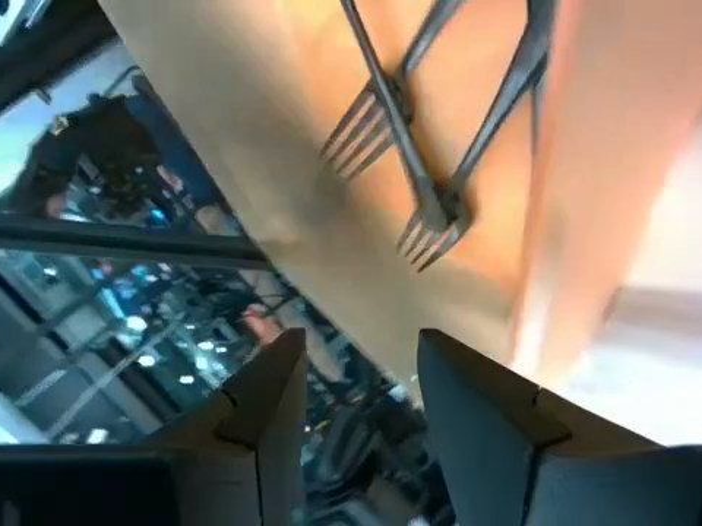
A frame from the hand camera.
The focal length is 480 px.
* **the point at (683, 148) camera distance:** 12 cm
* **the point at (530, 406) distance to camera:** 7 cm
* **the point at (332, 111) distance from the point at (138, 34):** 9 cm
